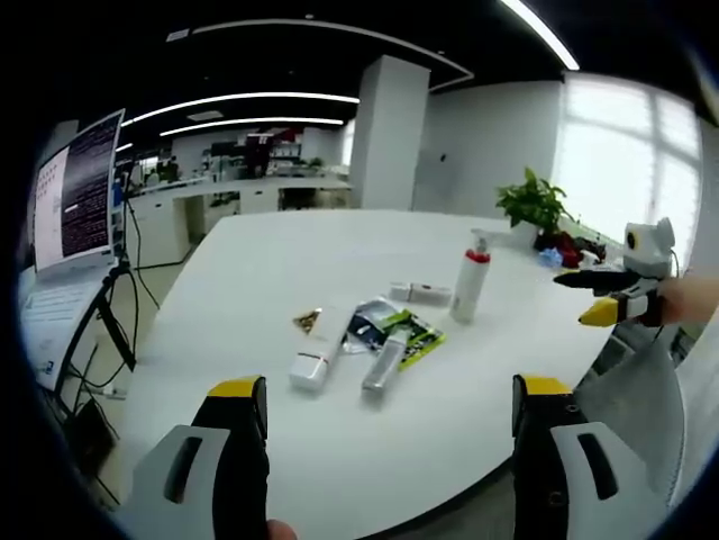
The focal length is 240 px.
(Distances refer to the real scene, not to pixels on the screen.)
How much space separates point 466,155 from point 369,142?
1285 millimetres

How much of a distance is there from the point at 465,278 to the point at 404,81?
298.1 centimetres

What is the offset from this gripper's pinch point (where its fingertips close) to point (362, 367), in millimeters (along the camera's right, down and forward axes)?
(-25, 68, 174)

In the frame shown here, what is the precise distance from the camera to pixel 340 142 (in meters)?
5.30

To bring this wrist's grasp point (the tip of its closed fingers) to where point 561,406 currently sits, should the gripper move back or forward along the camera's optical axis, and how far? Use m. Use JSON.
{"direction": "back", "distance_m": 0.059}

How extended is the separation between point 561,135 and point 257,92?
16.098 ft

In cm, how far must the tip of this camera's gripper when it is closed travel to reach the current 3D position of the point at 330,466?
14.5

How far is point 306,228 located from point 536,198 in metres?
1.02

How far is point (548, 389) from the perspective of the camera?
0.260 ft

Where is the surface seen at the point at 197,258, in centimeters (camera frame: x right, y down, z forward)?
(-51.8, -5.3, 51.0)

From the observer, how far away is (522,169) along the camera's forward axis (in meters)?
2.08

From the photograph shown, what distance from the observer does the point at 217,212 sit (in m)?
3.34

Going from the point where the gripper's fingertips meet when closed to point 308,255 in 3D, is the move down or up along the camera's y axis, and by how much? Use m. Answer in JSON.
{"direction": "up", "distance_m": 0.106}

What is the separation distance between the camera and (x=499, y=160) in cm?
231.3

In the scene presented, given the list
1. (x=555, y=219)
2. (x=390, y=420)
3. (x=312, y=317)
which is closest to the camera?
(x=390, y=420)

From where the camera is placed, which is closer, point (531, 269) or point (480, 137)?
point (531, 269)

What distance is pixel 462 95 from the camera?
252.6cm

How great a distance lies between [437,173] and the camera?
10.564 feet

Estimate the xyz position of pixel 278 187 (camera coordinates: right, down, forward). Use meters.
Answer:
(-1.021, -0.871, 2.030)

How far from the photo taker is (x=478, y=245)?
14.23 inches

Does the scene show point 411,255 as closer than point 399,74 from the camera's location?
Yes

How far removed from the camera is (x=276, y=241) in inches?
26.60

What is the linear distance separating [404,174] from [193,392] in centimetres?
310.3

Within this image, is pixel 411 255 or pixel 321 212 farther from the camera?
pixel 321 212

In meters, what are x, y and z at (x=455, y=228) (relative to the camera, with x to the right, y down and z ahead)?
(0.346, -0.232, 1.091)

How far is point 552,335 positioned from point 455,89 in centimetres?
371.3

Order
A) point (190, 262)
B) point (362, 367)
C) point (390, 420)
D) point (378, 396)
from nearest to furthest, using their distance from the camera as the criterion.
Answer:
1. point (390, 420)
2. point (378, 396)
3. point (362, 367)
4. point (190, 262)
